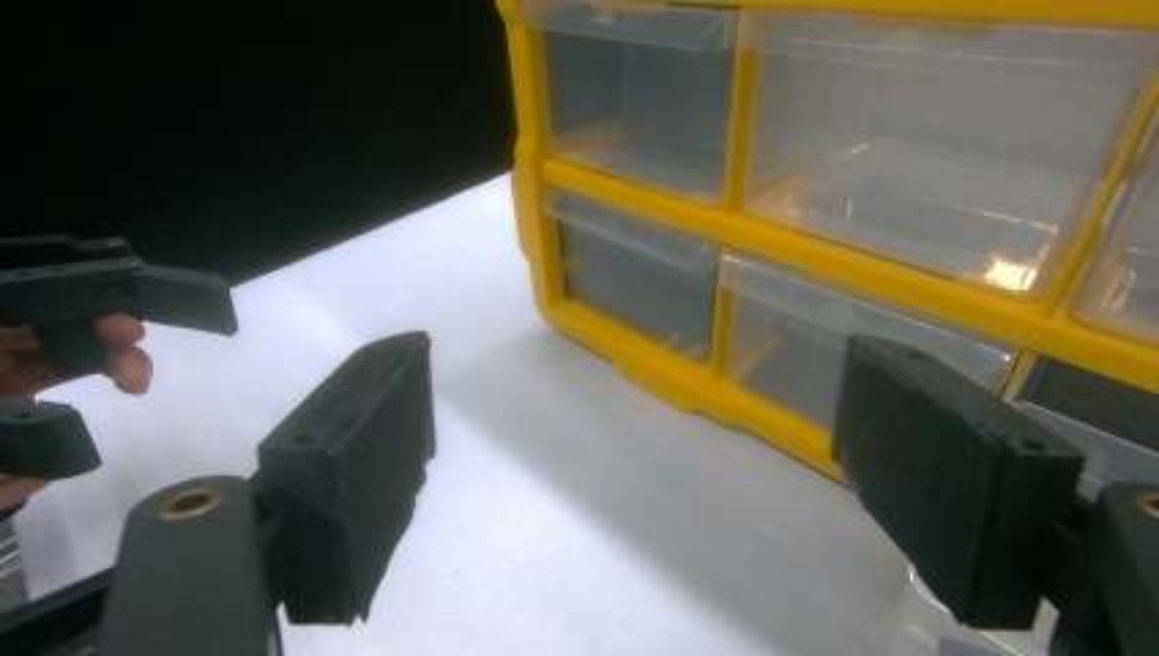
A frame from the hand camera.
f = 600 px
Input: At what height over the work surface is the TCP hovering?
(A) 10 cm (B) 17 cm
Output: B
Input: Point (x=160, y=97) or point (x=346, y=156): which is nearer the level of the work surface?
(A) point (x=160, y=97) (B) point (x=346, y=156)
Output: B
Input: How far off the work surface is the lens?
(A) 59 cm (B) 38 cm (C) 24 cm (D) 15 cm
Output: C
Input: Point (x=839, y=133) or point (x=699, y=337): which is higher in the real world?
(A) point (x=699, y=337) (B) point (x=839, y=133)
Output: B
